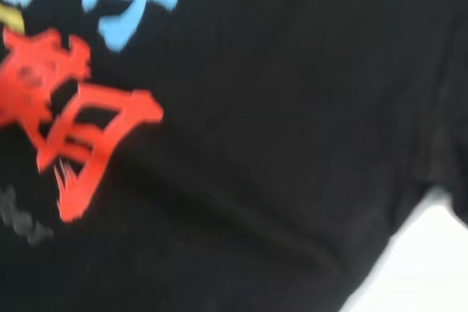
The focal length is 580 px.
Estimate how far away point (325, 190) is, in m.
0.231
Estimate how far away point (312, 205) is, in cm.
23.2
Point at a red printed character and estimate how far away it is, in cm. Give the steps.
Location: (36, 67)
Endpoints: (15, 121), (56, 31)
Size in pixels = sqrt((56 - 15)**2 + (121 - 31)**2) = 99 px
Actual size ~ 3.9 cm
Distance from the camera = focal length * actual size / size in pixels = 580 * 3.9 / 99 = 22.8 cm
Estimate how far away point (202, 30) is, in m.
0.228
